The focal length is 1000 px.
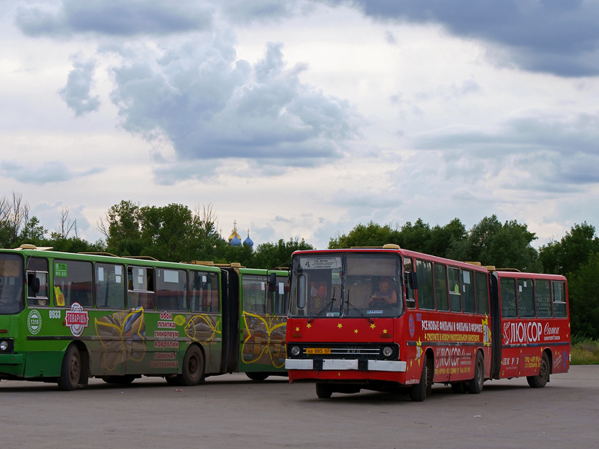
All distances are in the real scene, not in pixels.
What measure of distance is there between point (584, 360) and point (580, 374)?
41.5 feet

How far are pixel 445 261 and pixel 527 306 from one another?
21.9ft

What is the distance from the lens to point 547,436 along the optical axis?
13.8 meters

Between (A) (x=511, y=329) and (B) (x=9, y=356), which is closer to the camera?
(B) (x=9, y=356)

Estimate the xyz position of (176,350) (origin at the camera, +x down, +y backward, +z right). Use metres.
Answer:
(3.20, -25.10, -3.11)

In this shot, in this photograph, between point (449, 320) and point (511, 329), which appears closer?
point (449, 320)

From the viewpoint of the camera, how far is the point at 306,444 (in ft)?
39.2

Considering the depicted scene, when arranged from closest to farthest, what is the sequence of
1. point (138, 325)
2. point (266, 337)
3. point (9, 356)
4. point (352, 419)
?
point (352, 419), point (9, 356), point (138, 325), point (266, 337)

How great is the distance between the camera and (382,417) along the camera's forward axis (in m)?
16.3

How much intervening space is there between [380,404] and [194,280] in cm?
814

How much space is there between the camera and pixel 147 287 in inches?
952

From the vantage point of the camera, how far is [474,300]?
2465 centimetres

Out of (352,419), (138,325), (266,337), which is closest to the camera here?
(352,419)

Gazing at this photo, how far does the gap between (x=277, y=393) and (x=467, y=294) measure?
5.19m

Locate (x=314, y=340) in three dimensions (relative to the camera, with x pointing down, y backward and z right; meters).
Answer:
(2.23, -19.07, 0.29)

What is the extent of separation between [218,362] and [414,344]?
29.3ft

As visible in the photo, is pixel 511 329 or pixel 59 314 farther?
pixel 511 329

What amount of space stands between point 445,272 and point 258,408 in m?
6.47

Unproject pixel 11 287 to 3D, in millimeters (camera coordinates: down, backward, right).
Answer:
(1277, -20091, -5870)

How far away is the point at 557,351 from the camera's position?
29760 mm

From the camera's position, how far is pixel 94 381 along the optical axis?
2712 cm

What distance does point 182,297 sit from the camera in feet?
83.9

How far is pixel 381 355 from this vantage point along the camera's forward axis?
1870 centimetres
